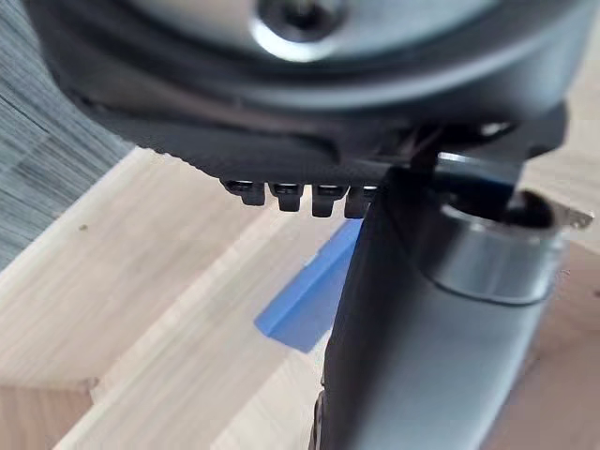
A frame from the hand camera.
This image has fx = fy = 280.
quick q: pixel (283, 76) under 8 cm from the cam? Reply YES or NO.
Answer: YES
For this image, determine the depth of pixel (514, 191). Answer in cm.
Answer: 4 cm.
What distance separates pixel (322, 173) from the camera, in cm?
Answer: Around 7 cm.
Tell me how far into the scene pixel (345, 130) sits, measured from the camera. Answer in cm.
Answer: It's roughly 5 cm from the lens.
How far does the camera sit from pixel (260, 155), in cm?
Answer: 6 cm, roughly.
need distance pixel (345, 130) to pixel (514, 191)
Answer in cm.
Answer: Around 3 cm, point to point.
